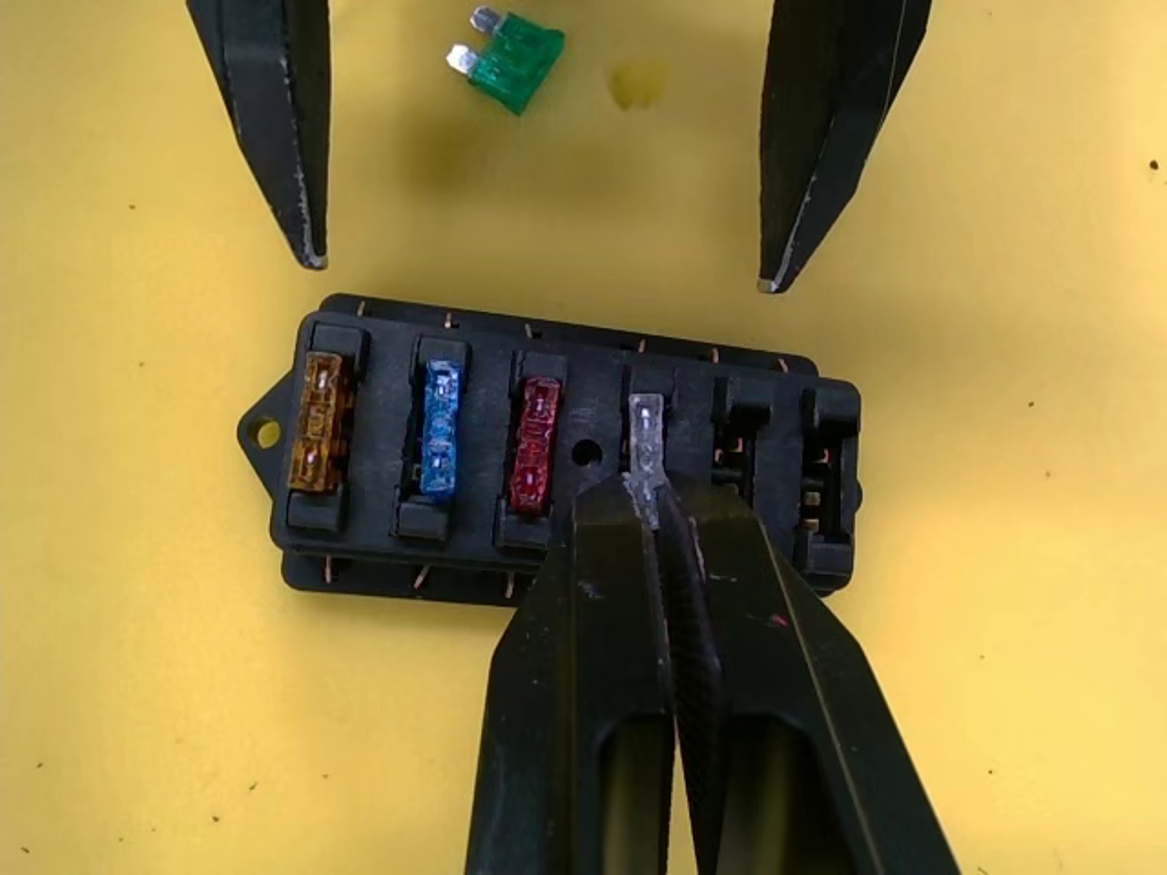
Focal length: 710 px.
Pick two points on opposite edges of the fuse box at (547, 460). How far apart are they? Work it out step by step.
Physical span: about 10.2 cm
Endpoints: (240, 435), (860, 487)
Span in the image = sqrt((860 - 240)^2 + (487 - 435)^2) = 622 px
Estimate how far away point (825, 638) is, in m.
0.067
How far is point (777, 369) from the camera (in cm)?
13.1
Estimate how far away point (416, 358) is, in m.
0.103
